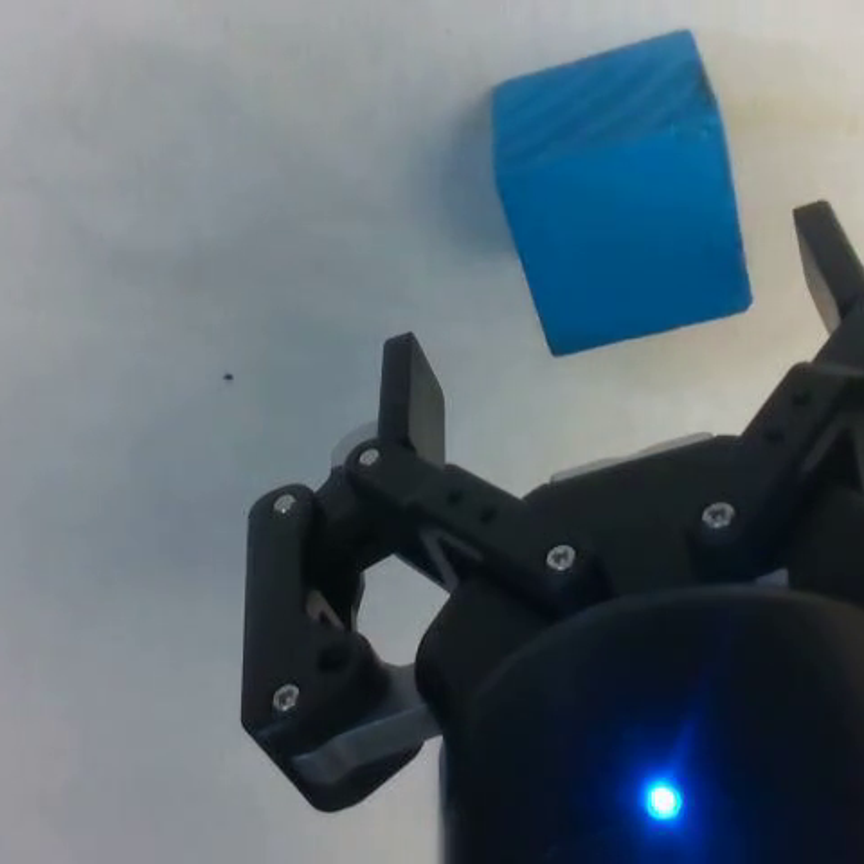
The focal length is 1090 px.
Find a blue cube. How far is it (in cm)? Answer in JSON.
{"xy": [612, 170], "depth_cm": 22.7}
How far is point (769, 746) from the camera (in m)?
0.105
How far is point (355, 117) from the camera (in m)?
0.275
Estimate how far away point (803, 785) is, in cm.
10.1
